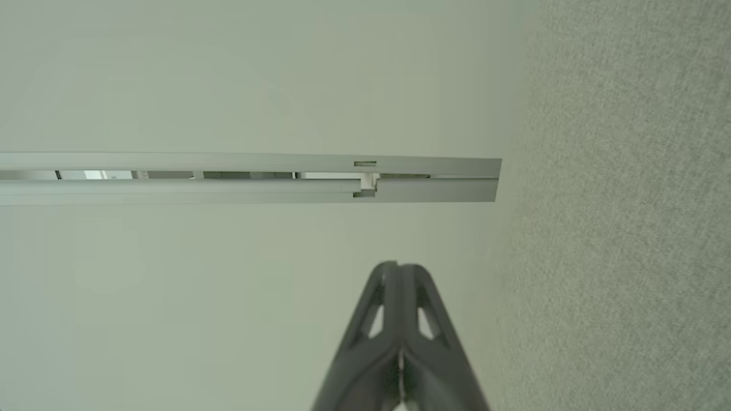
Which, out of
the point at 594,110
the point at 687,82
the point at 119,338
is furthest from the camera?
the point at 119,338

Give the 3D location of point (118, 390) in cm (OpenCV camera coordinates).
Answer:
(-46.2, 34.6, 88.3)

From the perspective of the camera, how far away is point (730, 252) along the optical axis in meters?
0.157

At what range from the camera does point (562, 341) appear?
0.923ft

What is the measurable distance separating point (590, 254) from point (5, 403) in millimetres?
1087

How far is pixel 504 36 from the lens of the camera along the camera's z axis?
65.5 cm

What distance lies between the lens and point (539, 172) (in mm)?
331

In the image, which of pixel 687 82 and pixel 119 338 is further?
pixel 119 338

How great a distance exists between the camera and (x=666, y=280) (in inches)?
7.43

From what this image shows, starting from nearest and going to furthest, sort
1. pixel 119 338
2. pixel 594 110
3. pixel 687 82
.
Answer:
pixel 687 82
pixel 594 110
pixel 119 338

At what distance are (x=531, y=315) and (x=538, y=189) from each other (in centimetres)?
9.0

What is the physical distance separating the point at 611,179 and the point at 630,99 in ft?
0.128

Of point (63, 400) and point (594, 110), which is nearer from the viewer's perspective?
point (594, 110)

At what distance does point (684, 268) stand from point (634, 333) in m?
0.045

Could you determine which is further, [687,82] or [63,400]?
[63,400]

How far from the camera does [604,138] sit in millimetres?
242

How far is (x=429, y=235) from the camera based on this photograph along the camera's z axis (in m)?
0.769

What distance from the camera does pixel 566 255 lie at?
0.280 metres

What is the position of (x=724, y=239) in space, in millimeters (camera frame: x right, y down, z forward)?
(125, 12, 160)

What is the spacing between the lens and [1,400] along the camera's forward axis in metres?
0.887

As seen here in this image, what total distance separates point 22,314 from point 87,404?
0.220 m

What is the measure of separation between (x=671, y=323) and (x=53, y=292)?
887mm

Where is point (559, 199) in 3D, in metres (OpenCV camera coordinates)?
(0.121, -0.004, 0.295)
